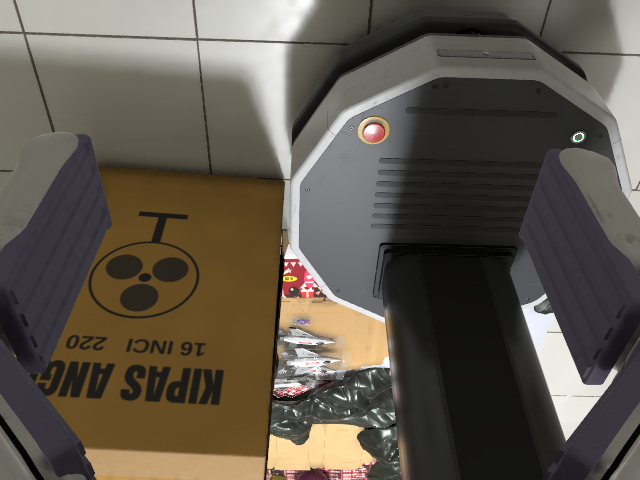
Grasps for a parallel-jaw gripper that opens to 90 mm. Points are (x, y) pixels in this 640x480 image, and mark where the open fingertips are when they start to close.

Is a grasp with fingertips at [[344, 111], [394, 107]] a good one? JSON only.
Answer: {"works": false, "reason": "misses"}

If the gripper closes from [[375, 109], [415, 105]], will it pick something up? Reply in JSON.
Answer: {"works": false, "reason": "misses"}

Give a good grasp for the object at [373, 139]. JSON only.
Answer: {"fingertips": [[353, 134], [392, 129]]}

